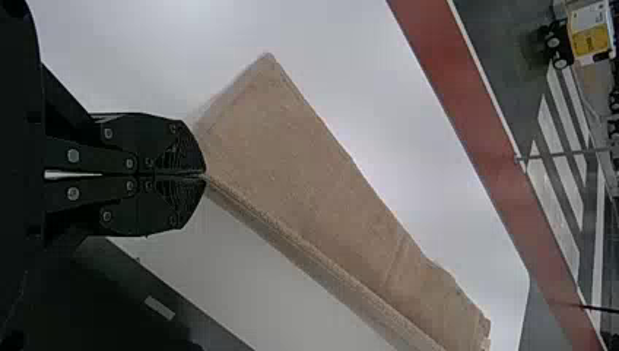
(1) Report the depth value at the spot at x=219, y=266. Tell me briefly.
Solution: It's about 0.356 m away.
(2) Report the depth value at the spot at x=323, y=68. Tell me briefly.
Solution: It's about 0.485 m away.
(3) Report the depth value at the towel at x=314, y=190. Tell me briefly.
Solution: It's about 0.446 m away.
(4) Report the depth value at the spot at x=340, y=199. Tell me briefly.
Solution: It's about 0.474 m away.
